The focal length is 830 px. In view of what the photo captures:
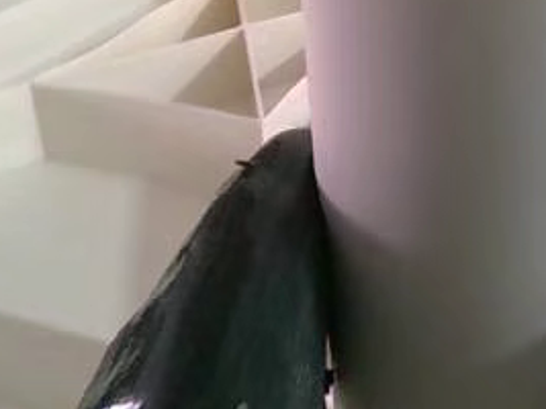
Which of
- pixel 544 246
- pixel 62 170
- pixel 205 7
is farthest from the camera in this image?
pixel 205 7

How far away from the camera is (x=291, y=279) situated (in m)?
0.07

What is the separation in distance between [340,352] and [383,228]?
1.8 centimetres

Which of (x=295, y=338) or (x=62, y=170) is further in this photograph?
(x=62, y=170)

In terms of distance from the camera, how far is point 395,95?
0.212ft

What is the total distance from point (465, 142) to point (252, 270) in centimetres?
2.0

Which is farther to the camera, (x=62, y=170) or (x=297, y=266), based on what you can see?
(x=62, y=170)

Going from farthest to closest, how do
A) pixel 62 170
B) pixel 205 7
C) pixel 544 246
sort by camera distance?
1. pixel 205 7
2. pixel 62 170
3. pixel 544 246

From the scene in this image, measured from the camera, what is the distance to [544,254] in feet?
0.22

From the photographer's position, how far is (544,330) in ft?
0.23

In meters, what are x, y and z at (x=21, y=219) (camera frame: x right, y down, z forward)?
(-0.077, 0.004, 0.276)

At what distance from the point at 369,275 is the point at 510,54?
2.5cm

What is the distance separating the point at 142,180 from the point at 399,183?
0.23 m

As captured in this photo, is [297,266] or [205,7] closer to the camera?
[297,266]

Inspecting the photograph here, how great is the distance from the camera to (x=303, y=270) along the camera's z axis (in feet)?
0.24

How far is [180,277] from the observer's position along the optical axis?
70 mm

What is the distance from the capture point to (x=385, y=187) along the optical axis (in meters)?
0.07

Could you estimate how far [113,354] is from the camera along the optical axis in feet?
0.23

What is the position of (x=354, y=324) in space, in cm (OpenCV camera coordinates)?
(0.8, 1.1, 8.0)

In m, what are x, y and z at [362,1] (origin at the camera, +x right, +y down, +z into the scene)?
(0.007, -0.016, 0.063)

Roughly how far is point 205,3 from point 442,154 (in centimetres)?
37.6

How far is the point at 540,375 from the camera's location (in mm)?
74

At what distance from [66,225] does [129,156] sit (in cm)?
3.9
